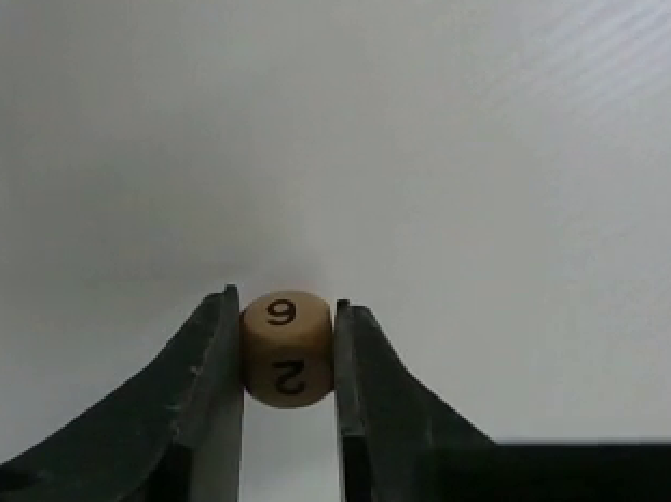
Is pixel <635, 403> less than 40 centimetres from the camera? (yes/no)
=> Yes.
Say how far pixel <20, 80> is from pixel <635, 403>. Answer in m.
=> Approximately 0.152 metres.
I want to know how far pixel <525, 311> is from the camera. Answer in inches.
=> Approximately 7.3 inches.
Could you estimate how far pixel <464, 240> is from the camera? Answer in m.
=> Approximately 0.175 metres.
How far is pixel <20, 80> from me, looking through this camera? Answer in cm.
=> Approximately 15.2 centimetres.
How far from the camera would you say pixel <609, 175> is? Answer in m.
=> Approximately 0.170 metres.
